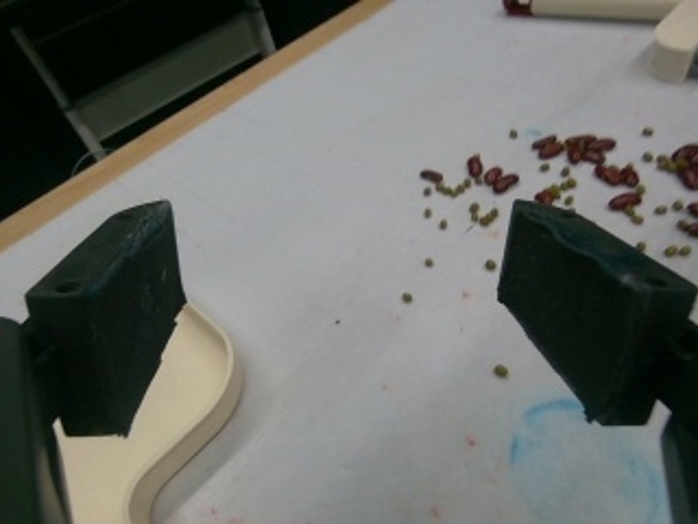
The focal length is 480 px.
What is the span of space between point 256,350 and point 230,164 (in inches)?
7.35

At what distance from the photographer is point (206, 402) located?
21.8 centimetres

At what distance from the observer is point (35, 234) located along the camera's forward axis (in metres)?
0.364

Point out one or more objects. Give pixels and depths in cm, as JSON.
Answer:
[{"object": "beans", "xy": [611, 177], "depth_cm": 26.1}, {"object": "dustpan", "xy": [203, 383], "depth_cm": 22.7}]

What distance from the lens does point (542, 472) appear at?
173 millimetres

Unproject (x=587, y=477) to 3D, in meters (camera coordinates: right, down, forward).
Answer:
(0.082, 0.075, 0.169)

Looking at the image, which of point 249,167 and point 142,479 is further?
point 249,167

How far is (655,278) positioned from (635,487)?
12.1 cm

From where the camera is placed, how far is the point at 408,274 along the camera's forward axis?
0.825ft

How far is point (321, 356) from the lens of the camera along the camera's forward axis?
22.7 centimetres

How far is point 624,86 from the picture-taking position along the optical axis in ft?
1.064

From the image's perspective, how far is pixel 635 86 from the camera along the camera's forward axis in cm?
32.2

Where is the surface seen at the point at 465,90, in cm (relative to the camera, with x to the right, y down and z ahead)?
(8.8, -13.0, 36.6)

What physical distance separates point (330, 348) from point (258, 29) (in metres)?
1.855

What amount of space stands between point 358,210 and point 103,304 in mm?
231

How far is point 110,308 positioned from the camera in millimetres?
76

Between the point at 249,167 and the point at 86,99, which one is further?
the point at 86,99

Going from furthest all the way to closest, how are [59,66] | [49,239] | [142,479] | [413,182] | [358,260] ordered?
[59,66]
[49,239]
[413,182]
[358,260]
[142,479]
